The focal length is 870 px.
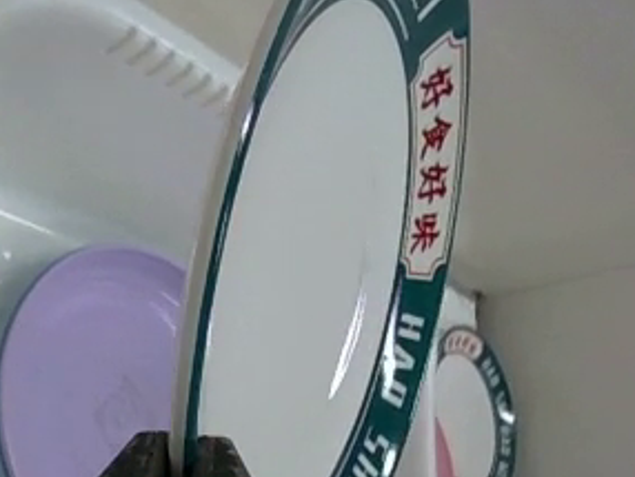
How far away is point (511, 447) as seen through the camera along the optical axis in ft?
2.99

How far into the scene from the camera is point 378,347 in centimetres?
26.7

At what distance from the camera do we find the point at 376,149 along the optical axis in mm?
242

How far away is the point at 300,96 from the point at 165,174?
0.29 meters

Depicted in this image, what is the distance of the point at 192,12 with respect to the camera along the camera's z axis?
553 millimetres

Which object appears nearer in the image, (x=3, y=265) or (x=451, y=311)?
(x=3, y=265)

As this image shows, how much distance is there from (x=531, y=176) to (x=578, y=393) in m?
0.28

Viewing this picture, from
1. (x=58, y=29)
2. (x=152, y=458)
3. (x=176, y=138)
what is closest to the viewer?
(x=152, y=458)

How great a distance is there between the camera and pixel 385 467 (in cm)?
26.1

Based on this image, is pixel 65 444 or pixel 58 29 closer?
pixel 58 29

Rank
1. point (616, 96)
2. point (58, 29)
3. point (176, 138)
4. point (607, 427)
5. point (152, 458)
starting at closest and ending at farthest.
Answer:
point (152, 458) → point (58, 29) → point (176, 138) → point (616, 96) → point (607, 427)

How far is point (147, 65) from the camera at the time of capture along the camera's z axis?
401 millimetres

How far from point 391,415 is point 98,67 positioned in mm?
221

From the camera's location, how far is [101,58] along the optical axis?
390 millimetres

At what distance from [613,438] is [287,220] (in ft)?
2.46

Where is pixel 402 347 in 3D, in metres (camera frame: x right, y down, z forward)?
(0.026, 0.034, 0.274)

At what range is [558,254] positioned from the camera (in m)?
0.90

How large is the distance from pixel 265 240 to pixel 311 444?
6.8 centimetres

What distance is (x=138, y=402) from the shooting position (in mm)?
510

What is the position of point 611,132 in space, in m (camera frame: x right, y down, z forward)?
(0.217, -0.077, 0.687)

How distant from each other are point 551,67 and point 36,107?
35.3 centimetres

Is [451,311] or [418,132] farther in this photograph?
[451,311]

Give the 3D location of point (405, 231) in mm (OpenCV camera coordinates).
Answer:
(26, -1, 269)
